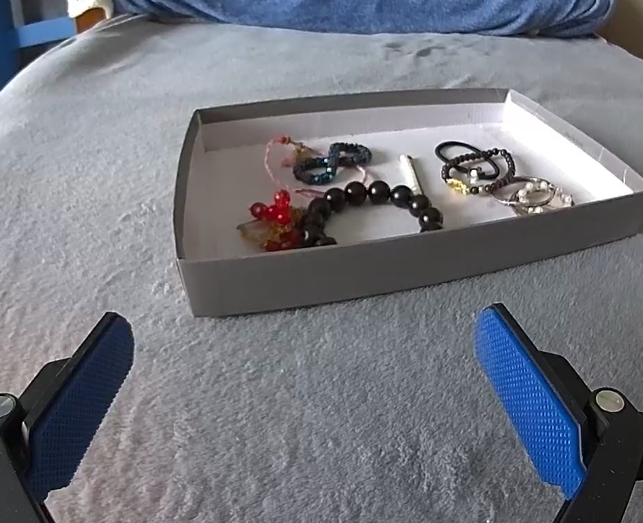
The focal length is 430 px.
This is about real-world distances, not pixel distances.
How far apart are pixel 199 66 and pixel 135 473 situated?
54.7 centimetres

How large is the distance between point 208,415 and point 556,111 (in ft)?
1.580

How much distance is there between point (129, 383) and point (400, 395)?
0.113 meters

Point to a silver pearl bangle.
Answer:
[535,195]

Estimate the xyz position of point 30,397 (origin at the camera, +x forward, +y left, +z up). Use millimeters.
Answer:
(67, 56, -29)

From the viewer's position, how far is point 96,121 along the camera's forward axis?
0.383 m

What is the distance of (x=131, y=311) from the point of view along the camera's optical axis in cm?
19.7

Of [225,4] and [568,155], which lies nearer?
[568,155]

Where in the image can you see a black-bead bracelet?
(375, 198)

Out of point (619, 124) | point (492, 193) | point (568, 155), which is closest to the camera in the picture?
point (492, 193)

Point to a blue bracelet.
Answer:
(332, 160)

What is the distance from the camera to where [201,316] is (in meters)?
0.197

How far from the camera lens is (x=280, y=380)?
171 millimetres

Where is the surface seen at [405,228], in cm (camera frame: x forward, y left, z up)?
(25.0, -5.0, 1.9)

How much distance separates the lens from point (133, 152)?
1.090ft

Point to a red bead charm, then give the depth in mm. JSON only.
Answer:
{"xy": [271, 212], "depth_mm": 235}

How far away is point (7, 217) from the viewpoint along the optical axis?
0.246 metres

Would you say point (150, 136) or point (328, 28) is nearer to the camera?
point (150, 136)

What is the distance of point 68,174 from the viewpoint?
0.296m

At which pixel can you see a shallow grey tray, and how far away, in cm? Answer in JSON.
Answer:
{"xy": [375, 275], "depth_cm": 19.6}

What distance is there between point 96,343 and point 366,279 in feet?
0.431

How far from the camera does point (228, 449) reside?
14.6cm
